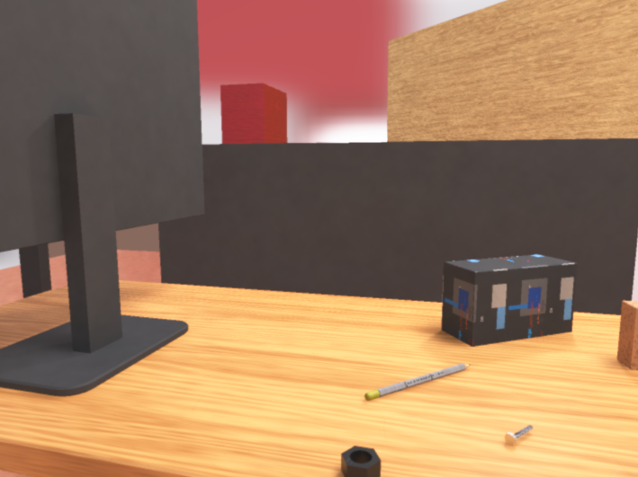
What distance separates the bolt at (514, 437) from the camera (m)? Tell me briefly.
Answer: 0.389 meters, roughly.
What distance separates the monitor at (63, 159) from the camera (m)? Tell me briefly.
Answer: 0.535 meters, roughly.
What distance separates the surface at (482, 159) from the camera (m)? Tell me briefly.
Answer: 0.997 meters, roughly.
What distance separates the nut at (360, 471) from the camera (m)? Tell me briefly.
Answer: 0.342 meters, roughly.
What distance separates the pencil at (415, 382) from the camera (m)? Tell me briefly.
Answer: 0.495 meters, roughly.
